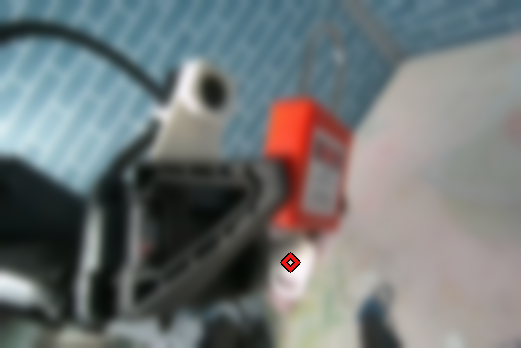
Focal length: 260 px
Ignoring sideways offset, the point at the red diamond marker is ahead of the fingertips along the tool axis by 1.4 inches.
